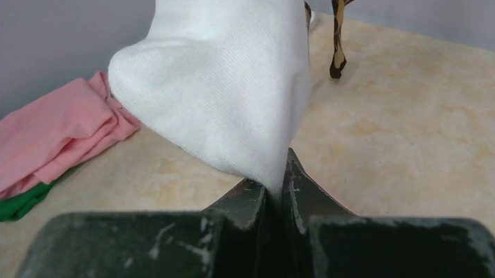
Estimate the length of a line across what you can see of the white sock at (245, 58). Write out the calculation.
Real size: about 6.9 cm
Endpoints: (150, 29), (309, 78)
Apparent size = sqrt((309 - 150)^2 + (78 - 29)^2) = 166 px
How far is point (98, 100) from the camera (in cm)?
54.1
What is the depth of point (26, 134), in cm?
52.3
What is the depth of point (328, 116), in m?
0.487
